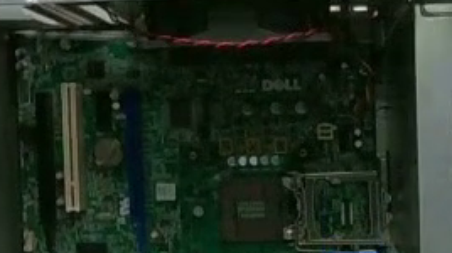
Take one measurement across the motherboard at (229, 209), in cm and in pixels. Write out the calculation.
Real span ≈ 24.4 cm
Edge pixels: (24, 209), (383, 209)
Apparent span = 383 − 24 = 359 px
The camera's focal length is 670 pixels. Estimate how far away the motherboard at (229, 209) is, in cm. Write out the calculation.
Depth = focal length × real span / apparent span = 670 × 24.4 / 359 = 45.5 cm
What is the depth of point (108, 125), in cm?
44.8
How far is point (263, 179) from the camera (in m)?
0.45
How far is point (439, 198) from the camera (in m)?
0.31
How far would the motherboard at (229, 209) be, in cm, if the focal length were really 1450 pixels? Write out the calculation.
Depth = focal length × real span / apparent span = 1450 × 24.4 / 359 = 98.6 cm
